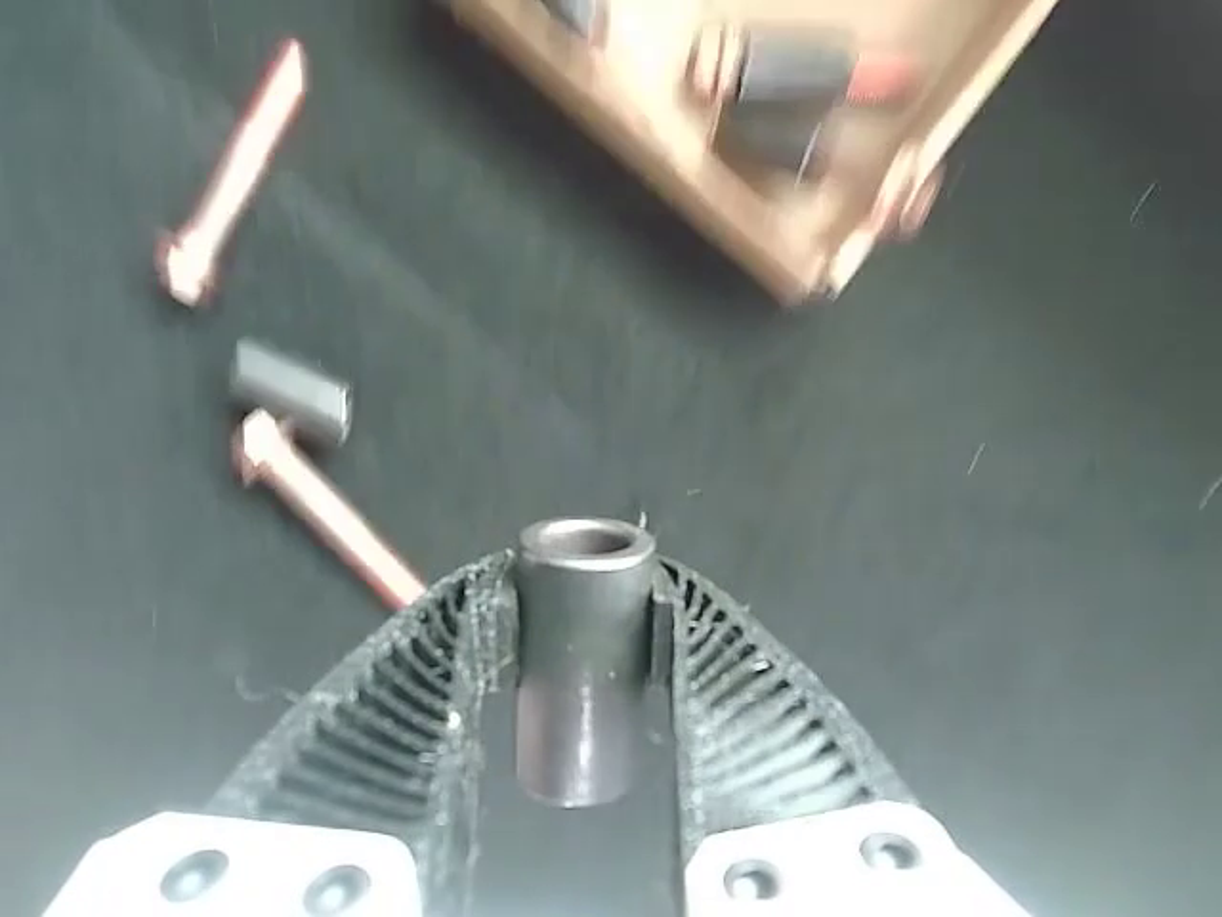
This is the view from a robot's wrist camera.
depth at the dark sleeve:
0.117 m.
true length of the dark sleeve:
0.040 m.
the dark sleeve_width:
0.018 m.
